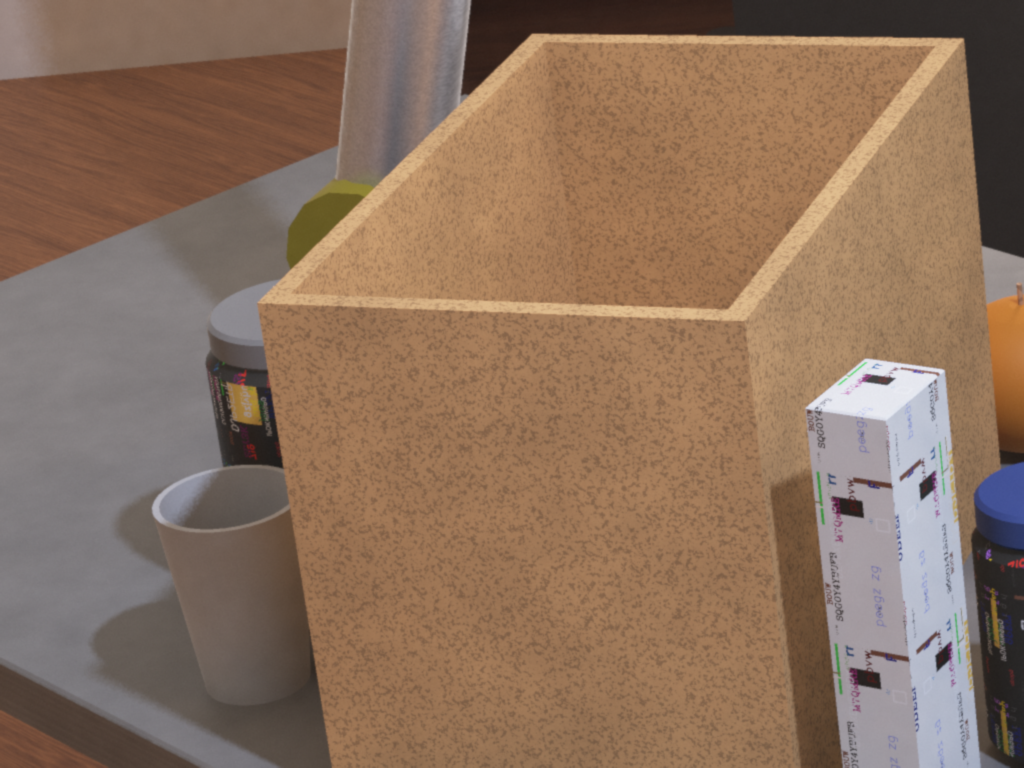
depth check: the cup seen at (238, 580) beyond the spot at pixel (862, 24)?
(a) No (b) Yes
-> (a) No
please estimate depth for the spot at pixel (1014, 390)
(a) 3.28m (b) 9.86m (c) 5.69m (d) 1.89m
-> (d) 1.89m
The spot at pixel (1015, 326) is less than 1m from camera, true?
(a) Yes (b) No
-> (b) No
